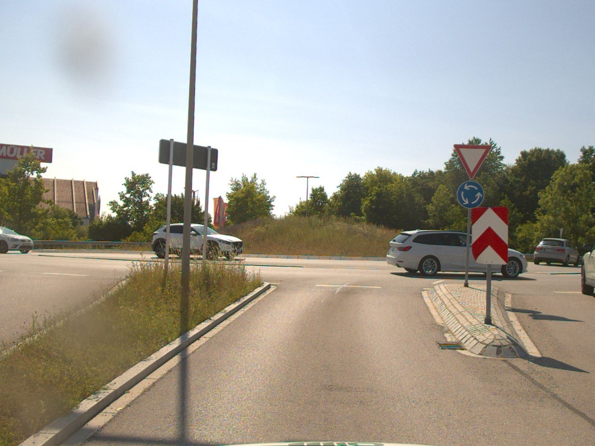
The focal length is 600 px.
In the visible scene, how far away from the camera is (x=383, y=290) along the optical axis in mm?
14011

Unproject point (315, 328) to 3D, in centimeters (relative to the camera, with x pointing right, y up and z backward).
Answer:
(26, -146, -868)

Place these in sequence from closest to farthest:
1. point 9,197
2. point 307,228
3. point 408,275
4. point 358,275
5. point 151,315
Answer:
point 151,315 → point 358,275 → point 408,275 → point 307,228 → point 9,197

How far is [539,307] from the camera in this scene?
1150cm

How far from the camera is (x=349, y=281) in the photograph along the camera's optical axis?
51.7ft

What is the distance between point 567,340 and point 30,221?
58.9m

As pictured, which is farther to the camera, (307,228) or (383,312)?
(307,228)

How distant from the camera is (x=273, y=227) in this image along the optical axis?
130 ft

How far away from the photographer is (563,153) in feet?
249

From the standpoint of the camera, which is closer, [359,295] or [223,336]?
[223,336]

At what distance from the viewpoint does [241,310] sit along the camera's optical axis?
10.3 metres

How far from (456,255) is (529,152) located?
64.3 metres

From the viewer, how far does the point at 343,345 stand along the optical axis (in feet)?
24.6

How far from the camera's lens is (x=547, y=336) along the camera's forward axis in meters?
8.27

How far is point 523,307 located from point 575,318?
135cm

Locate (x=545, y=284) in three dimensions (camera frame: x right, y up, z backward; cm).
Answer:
(701, -166, -1692)

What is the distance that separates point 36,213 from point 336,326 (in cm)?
5617

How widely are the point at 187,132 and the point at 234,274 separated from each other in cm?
287

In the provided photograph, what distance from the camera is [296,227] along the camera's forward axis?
39.8m

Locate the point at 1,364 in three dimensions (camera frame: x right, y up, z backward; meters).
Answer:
(-2.81, -1.28, -5.75)

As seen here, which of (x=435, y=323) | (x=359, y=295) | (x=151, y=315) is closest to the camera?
(x=151, y=315)

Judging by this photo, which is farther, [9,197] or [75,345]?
[9,197]

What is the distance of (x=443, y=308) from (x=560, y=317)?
6.40 ft
